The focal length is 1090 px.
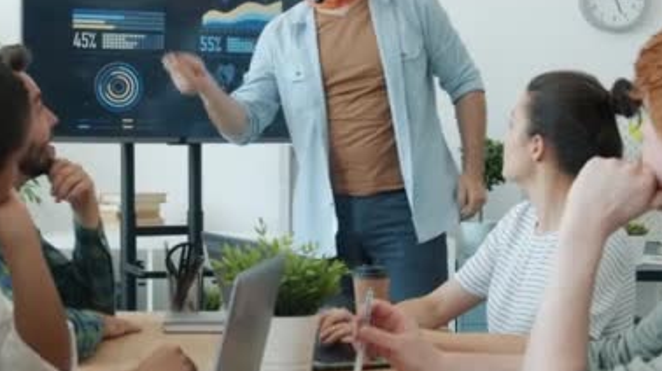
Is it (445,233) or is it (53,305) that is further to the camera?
(445,233)

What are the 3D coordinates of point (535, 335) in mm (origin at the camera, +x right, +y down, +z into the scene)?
(214, 157, 1155)

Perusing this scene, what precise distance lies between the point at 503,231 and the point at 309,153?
0.83 meters

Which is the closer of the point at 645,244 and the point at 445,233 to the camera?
the point at 445,233

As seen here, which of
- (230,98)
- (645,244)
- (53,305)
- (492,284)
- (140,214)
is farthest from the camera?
(140,214)

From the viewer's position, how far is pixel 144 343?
1.91m

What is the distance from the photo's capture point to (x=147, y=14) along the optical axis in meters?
3.43

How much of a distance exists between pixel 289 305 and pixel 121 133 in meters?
2.06

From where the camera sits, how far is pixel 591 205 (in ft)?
3.86

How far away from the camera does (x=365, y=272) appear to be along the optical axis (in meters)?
1.72

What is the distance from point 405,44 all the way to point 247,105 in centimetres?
45

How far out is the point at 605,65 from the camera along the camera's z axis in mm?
5542

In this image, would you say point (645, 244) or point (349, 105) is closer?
point (349, 105)

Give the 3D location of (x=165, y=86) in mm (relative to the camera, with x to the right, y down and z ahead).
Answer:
(-526, -315, 3447)

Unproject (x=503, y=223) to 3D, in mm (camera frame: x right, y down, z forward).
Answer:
(338, 74, 2152)

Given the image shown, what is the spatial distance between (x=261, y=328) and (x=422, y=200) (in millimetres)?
1457

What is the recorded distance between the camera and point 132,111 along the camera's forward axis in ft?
11.2

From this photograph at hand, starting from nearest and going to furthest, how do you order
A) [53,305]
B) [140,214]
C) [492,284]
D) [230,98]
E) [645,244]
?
1. [53,305]
2. [492,284]
3. [230,98]
4. [645,244]
5. [140,214]

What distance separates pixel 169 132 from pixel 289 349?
2057 mm

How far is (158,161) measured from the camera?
211 inches

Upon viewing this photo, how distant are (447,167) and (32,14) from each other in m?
1.39

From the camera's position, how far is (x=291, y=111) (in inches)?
114

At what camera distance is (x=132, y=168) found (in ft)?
11.6
